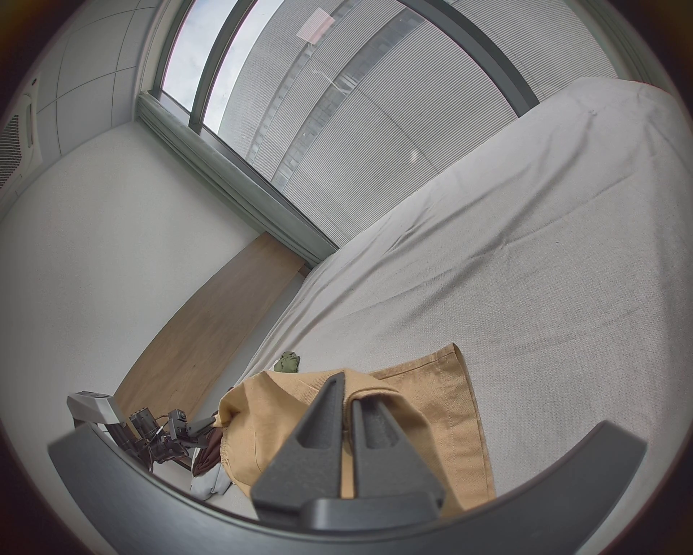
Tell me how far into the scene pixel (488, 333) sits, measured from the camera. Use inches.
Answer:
6.1
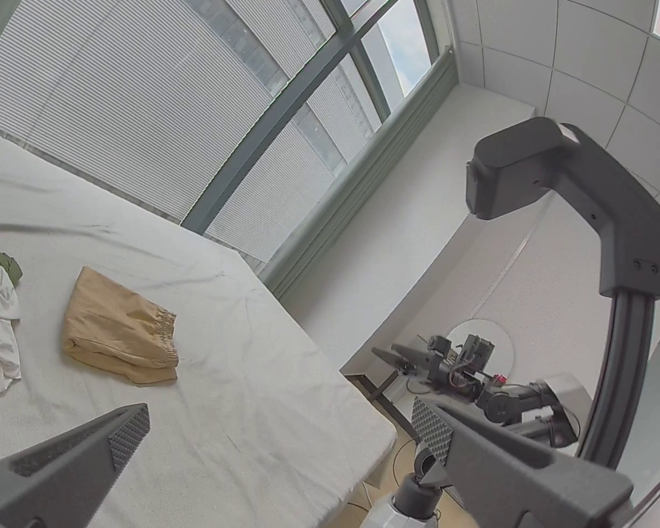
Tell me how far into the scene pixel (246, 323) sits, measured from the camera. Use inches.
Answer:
39.9
